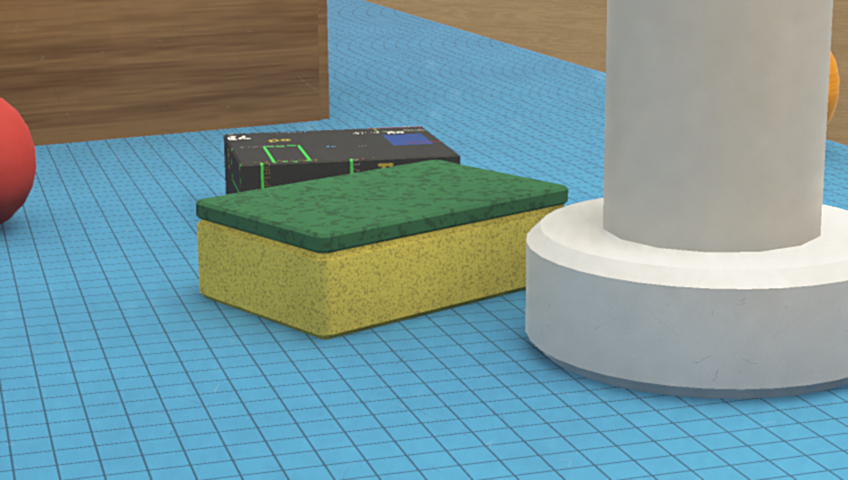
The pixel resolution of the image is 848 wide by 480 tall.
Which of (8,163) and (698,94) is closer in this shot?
(698,94)

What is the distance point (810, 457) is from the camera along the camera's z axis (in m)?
0.371

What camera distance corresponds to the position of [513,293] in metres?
0.515

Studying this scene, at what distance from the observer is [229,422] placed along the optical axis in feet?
1.304

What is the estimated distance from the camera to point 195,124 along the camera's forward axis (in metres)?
0.831

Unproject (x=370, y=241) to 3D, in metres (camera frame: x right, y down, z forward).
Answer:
(-0.016, 0.000, 0.468)

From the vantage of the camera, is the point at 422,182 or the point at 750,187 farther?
the point at 422,182

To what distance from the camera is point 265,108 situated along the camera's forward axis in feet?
2.782

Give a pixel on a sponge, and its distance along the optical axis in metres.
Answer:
[370, 245], 0.470 metres

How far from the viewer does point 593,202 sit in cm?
48.5

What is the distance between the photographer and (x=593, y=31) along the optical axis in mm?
4146

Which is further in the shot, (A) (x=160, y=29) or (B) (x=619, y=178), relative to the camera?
(A) (x=160, y=29)

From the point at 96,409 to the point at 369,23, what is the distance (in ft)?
3.314

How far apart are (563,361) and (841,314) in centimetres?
7.5

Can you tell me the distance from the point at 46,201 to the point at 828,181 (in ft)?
1.110

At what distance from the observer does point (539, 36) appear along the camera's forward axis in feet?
13.845

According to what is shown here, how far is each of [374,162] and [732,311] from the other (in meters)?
0.225

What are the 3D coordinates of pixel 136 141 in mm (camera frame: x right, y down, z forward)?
(-147, -50, 804)
